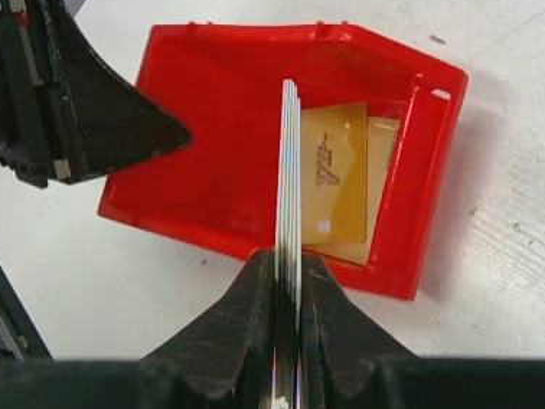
Please report the distance between the lens and pixel (544, 128). Answer in m. Answer: 0.285 metres
Please report how much more distance separates the camera from pixel (103, 282) than from pixel (415, 124). Answer in m. Answer: 0.160 metres
Which has the larger depth value, pixel (143, 235) or pixel (317, 66)? Answer: pixel (143, 235)
How far into the scene is pixel (81, 81), counting from the camera (m)? Answer: 0.299 metres
What depth would a depth sensor at the camera report for pixel (92, 331) (m)? Answer: 0.433 metres
how far is it pixel (92, 331) to pixel (544, 128)
Answer in m. Answer: 0.339 metres
Give an estimate of the distance between pixel (415, 124) and pixel (143, 235). Answer in m. Answer: 0.236 metres
